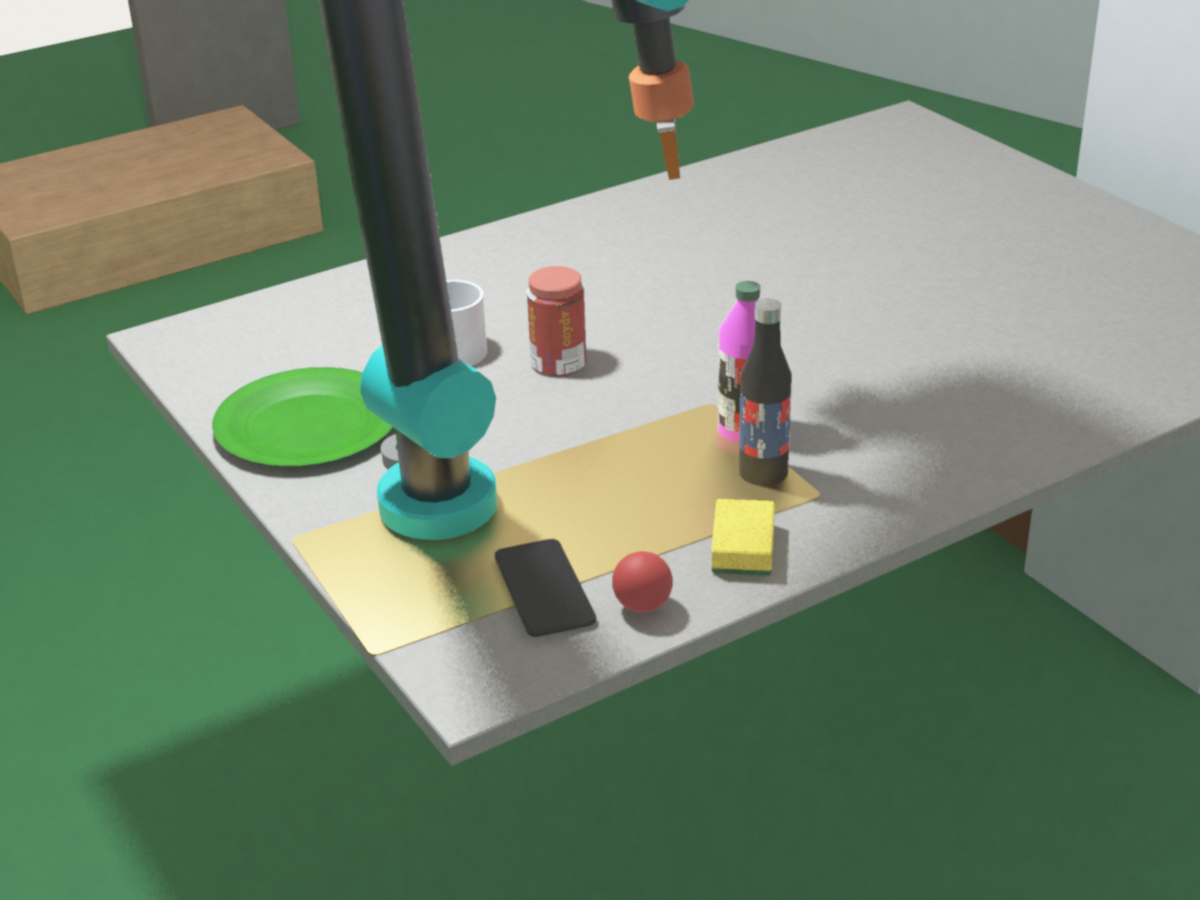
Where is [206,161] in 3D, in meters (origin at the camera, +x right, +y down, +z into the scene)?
(-1.054, -0.773, 4.678)

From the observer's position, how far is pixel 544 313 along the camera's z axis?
2.280 meters

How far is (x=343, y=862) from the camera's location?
2.825 metres

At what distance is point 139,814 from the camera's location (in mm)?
2929

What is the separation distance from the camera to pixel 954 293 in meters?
2.500

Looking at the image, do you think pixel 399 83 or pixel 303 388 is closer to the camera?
pixel 399 83

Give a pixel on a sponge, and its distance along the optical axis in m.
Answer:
(743,537), 1.960 m

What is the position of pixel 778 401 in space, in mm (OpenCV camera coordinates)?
(208, -57, 2039)

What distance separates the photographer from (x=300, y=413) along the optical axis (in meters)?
2.265

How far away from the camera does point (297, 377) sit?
232.4 cm

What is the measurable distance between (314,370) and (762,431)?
2.104 ft

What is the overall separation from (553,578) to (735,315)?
1.340 feet

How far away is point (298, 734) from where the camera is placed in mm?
3084

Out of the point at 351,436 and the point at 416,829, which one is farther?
the point at 416,829

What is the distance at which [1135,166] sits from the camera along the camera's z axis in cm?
284.0

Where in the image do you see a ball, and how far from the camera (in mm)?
(642, 581), 1864 mm

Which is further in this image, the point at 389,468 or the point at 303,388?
the point at 303,388

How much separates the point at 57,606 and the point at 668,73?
1.943 metres

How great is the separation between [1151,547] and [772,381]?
1.341 metres
